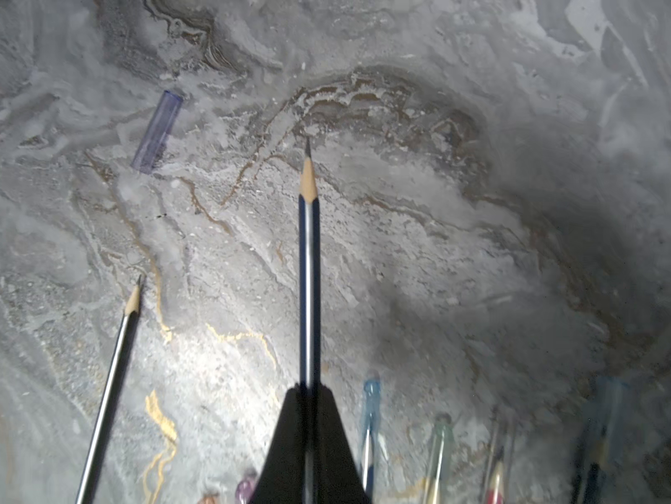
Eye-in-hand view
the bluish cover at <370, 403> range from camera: 15.0 cm
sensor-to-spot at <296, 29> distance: 16.6 cm
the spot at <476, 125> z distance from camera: 16.3 cm
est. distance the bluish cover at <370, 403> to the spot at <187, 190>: 15.0 cm
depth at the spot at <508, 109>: 16.4 cm
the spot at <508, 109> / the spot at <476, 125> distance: 2.0 cm
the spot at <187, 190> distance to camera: 15.7 cm
